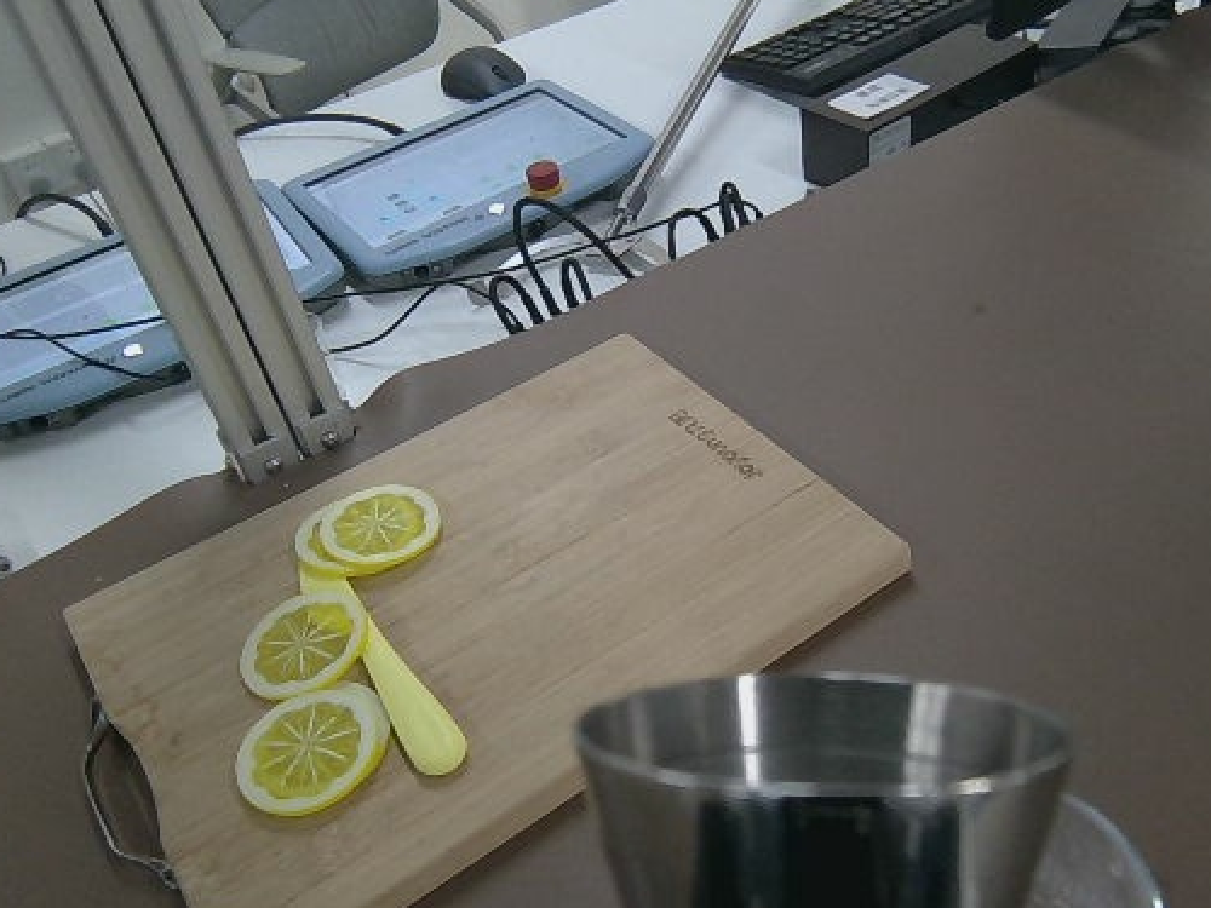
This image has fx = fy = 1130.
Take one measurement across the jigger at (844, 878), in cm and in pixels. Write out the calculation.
Physical size ≈ 7.3 cm
Edges: (613, 878), (1035, 878)
Apparent size = 1035 − 613 = 422 px
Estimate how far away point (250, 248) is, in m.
0.547
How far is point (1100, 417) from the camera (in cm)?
59.3
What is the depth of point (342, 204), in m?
1.014
